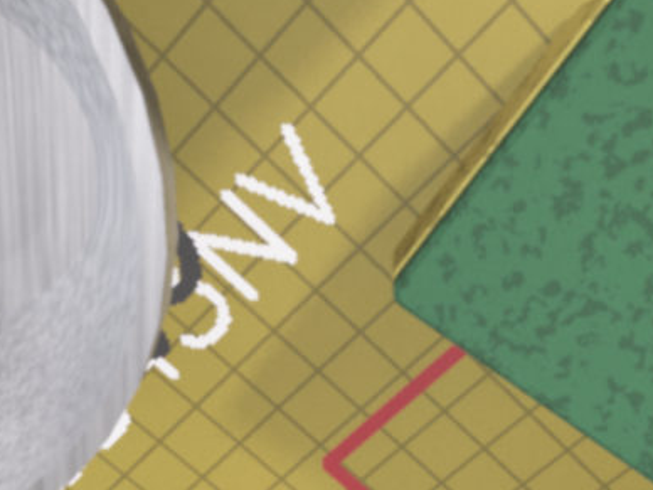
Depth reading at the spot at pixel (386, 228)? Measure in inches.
4.7
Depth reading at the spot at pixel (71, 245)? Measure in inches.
4.8
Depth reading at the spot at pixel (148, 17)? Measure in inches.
4.5
